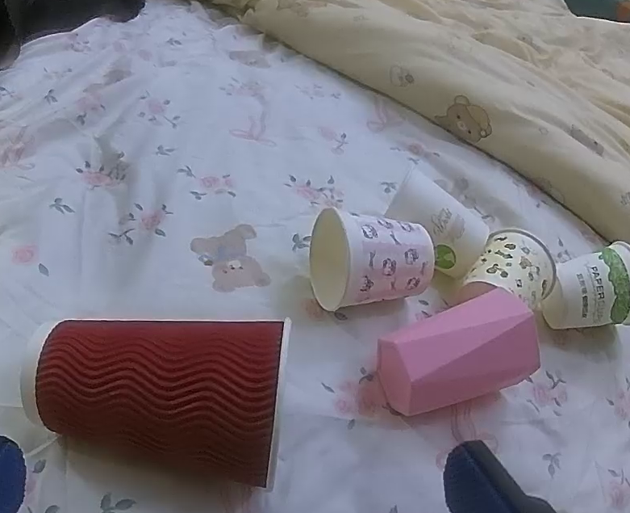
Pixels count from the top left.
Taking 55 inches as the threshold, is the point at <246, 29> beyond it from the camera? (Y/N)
N
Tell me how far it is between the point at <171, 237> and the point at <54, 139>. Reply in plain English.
Roughly 7 inches.
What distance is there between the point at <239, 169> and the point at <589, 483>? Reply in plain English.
About 15 inches, straight-line.
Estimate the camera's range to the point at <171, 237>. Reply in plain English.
Depth: 14 inches.
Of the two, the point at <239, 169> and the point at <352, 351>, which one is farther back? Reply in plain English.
It would be the point at <239, 169>.
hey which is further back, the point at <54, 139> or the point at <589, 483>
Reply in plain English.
The point at <54, 139> lies farther out.
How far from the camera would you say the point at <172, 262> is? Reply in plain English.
Roughly 14 inches.
